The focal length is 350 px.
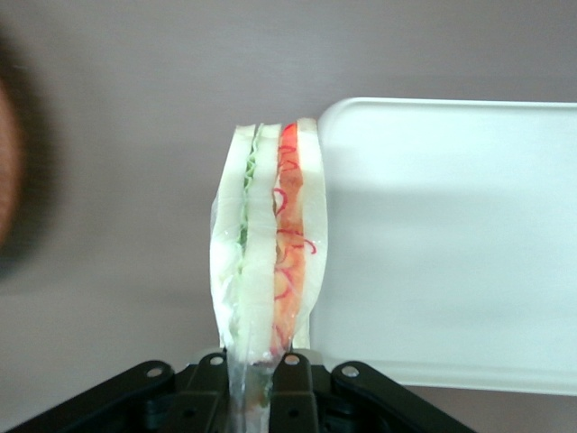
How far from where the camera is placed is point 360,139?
0.294 metres

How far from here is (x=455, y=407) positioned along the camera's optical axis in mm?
358

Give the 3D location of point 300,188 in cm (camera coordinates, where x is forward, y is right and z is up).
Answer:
(15.1, 0.4, 1.4)

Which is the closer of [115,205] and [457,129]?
[457,129]

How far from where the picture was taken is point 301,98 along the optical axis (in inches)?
11.43

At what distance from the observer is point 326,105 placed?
29.0 centimetres

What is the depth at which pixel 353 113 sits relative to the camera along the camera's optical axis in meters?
0.288

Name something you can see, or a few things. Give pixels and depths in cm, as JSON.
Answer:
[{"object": "triangular pale-bread sandwich", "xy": [266, 240], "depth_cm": 13.5}]

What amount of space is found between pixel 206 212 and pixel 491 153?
25.2cm

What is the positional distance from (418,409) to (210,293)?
0.276m

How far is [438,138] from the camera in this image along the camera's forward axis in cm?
29.0

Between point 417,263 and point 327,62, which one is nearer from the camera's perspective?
point 327,62

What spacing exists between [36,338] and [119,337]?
0.092 meters

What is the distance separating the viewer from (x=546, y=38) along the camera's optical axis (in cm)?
26.7

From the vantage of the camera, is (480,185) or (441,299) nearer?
(480,185)

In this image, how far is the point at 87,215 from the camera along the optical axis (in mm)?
328

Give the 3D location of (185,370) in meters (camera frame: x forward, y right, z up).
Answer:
(0.119, -0.036, -0.051)

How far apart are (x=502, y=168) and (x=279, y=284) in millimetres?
254
